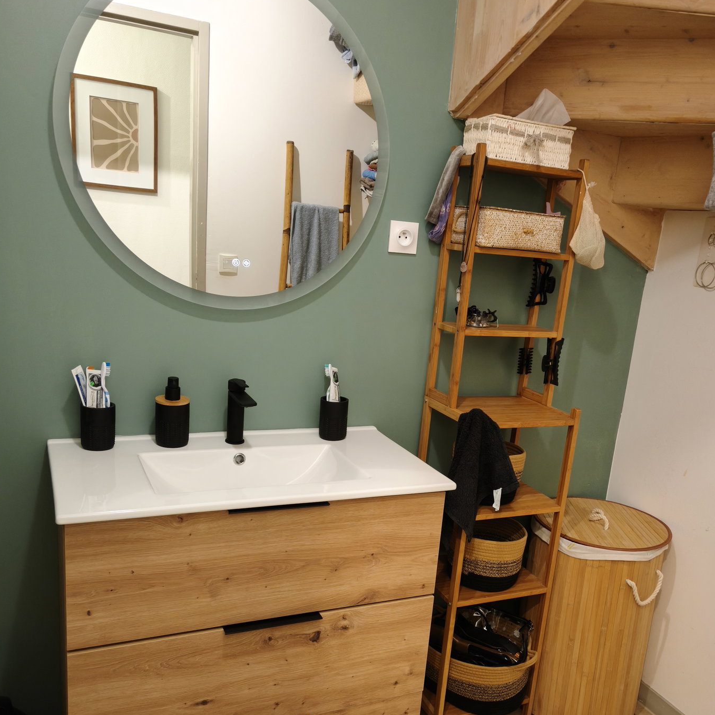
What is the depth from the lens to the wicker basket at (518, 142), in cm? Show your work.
Edge pixels: (463, 132), (571, 149)
Actual size parallel to the image plane ≈ 28.0 cm
Apparent size = √((571 − 463)² + (149 − 132)²) = 109 px
Focal length ≈ 750 px
Distance from the camera = focal length × actual size ÷ apparent size = 750 × 28.0 ÷ 109 = 192.7 cm
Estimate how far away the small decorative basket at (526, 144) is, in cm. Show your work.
Edge pixels: (463, 131), (571, 148)
Actual size parallel to the image plane ≈ 27.9 cm
Apparent size = √((571 − 463)² + (148 − 131)²) = 109 px
Distance from the camera = focal length × actual size ÷ apparent size = 750 × 27.9 ÷ 109 = 192.0 cm
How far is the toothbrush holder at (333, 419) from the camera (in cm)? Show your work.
Edge pixels: (340, 397), (338, 440)
Actual size parallel to the image plane ≈ 11.4 cm
Apparent size = √((340 − 338)² + (440 − 397)²) = 43 px
Distance from the camera = focal length × actual size ÷ apparent size = 750 × 11.4 ÷ 43 = 198.8 cm
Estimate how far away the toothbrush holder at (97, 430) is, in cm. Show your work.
Edge pixels: (97, 407), (97, 451)
Actual size parallel to the image plane ≈ 9.9 cm
Apparent size = 451 − 407 = 44 px
Distance from the camera = focal length × actual size ÷ apparent size = 750 × 9.9 ÷ 44 = 168.8 cm
